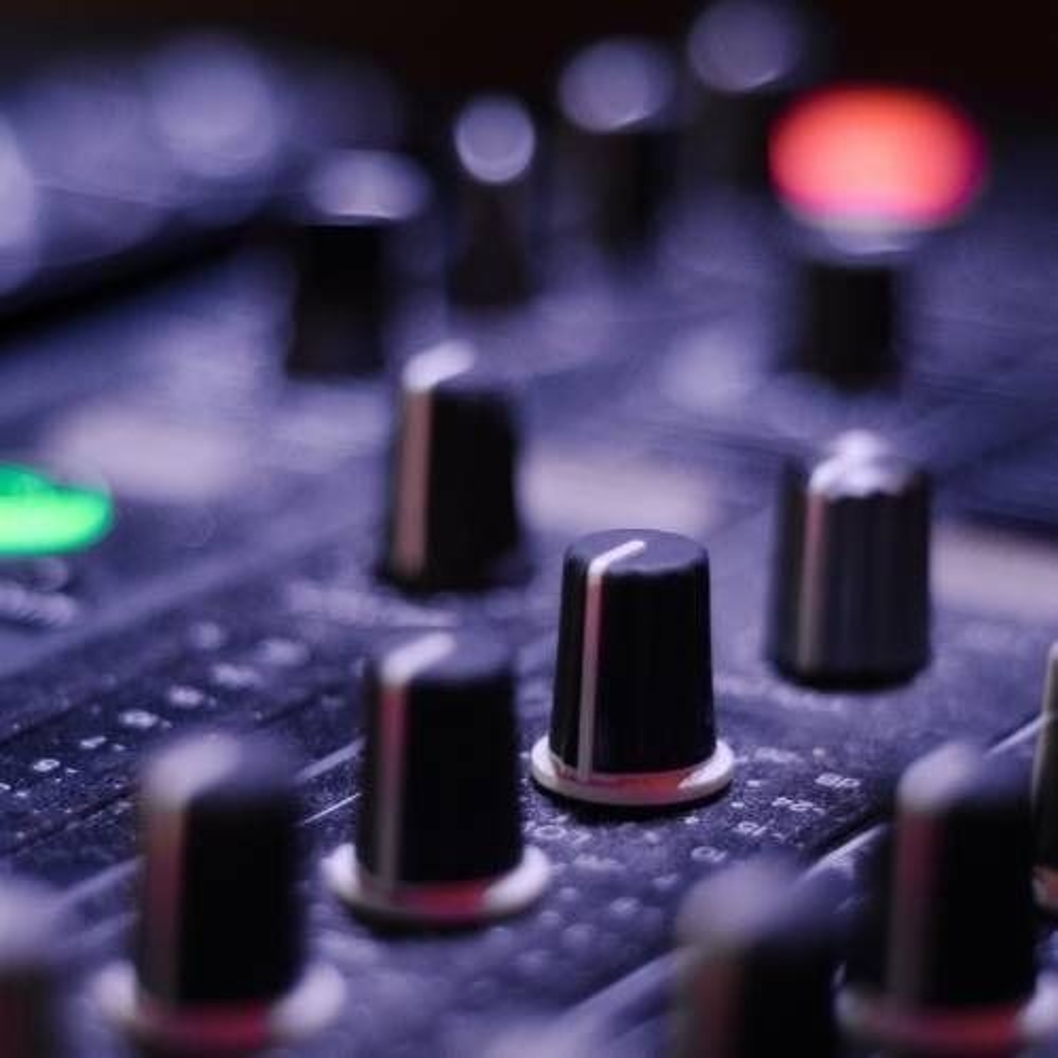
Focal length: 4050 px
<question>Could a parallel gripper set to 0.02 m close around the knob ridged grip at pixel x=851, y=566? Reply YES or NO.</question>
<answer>YES</answer>
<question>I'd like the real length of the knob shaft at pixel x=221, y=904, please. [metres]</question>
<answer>0.015 m</answer>
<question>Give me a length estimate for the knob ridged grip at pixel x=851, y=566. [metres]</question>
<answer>0.015 m</answer>
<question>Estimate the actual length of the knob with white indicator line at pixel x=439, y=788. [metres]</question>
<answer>0.015 m</answer>
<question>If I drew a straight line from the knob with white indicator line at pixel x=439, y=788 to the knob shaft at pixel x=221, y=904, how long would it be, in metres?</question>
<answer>0.016 m</answer>
